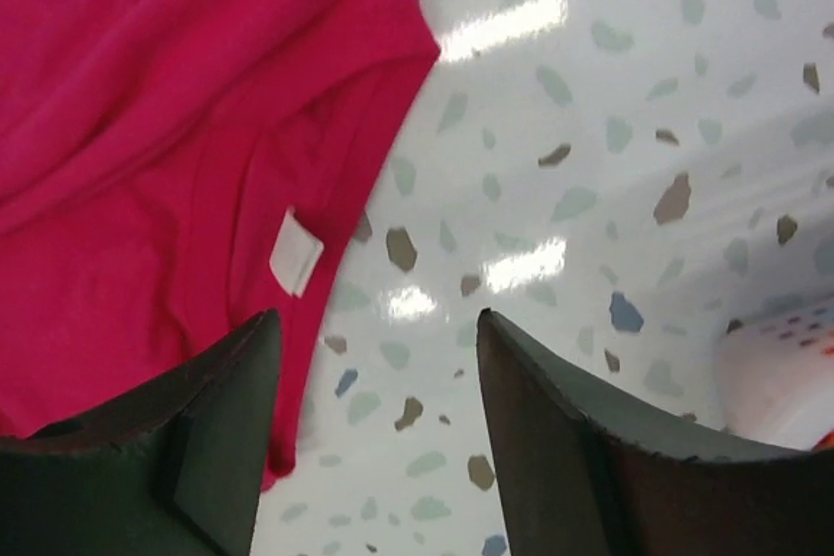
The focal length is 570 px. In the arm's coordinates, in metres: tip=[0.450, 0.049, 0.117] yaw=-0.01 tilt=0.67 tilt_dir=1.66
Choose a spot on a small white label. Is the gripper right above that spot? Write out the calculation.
Small white label: pixel (298, 248)
Spot straight below the gripper: (397, 249)
Offset right in the picture ≈ -0.041 m
Offset up in the picture ≈ 0.002 m
Picture right, in the arm's axes = (cos(yaw), sin(yaw)) = (cos(-0.01), sin(-0.01)) = (1.000, -0.010)
Picture up, in the arm's axes = (-sin(yaw), cos(yaw)) = (0.010, 1.000)
Move = offset right × picture right + offset up × picture up = -0.041 × (1.000, -0.010) + 0.002 × (0.010, 1.000) = (-0.041, 0.002) m
Target = tip + move = (0.450, 0.049) + (-0.041, 0.002) = (0.409, 0.051) m
Distance to move = √((-0.041)² + 0.002²) = 0.041 m
Lined up (within 0.02 m)? 0.041 ≥ 0.02, so no
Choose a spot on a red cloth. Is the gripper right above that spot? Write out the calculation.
Red cloth: pixel (120, 128)
Spot straight below the gripper: (397, 249)
Offset right in the picture ≈ -0.107 m
Offset up in the picture ≈ 0.051 m
Picture right, in the arm's axes = (cos(yaw), sin(yaw)) = (cos(-0.01), sin(-0.01)) = (1.000, -0.010)
Picture up, in the arm's axes = (-sin(yaw), cos(yaw)) = (0.010, 1.000)
Move = offset right × picture right + offset up × picture up = -0.107 × (1.000, -0.010) + 0.051 × (0.010, 1.000) = (-0.106, 0.052) m
Target = tip + move = (0.450, 0.049) + (-0.106, 0.052) = (0.344, 0.101) m
Distance to move = √((-0.106)² + 0.052²) = 0.118 m
Lined up (within 0.02 m)? 0.118 ≥ 0.02, so no
